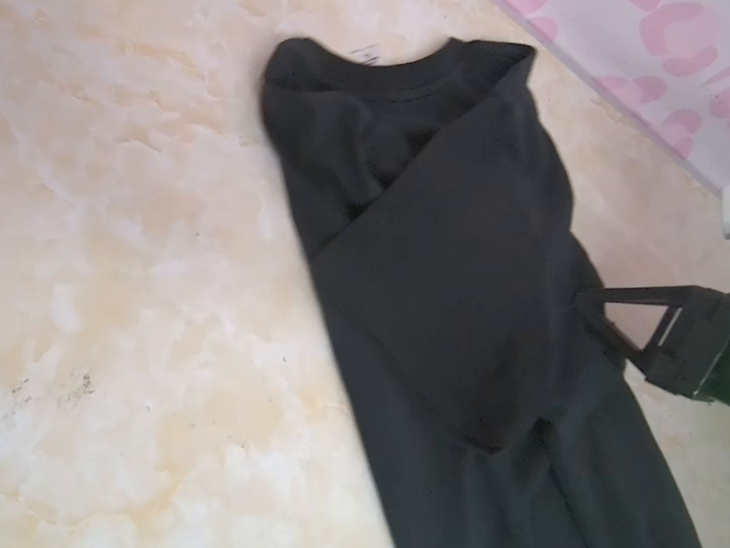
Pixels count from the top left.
Q1. What's the range from the camera to pixel (287, 213)? Give it in inches. A rough figure will do. Number only.
A1. 13

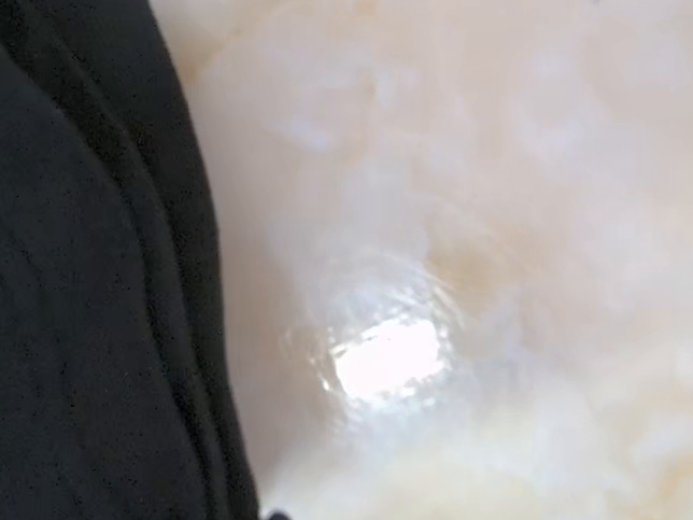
Q2. What's the range from the camera to pixel (474, 116)? Give it in inches. A rough figure will do. Number only.
A2. 5

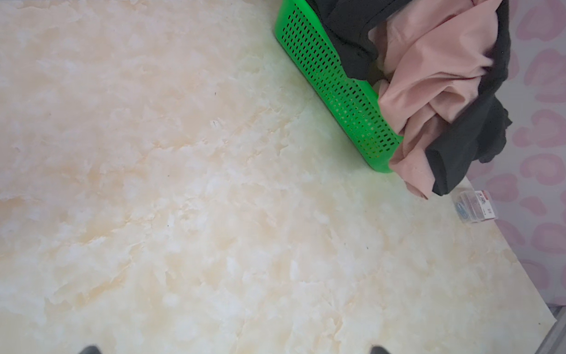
Q3. What's the range from the camera to pixel (19, 288)? Give it in inches. A rough figure will do. Number only.
A3. 9

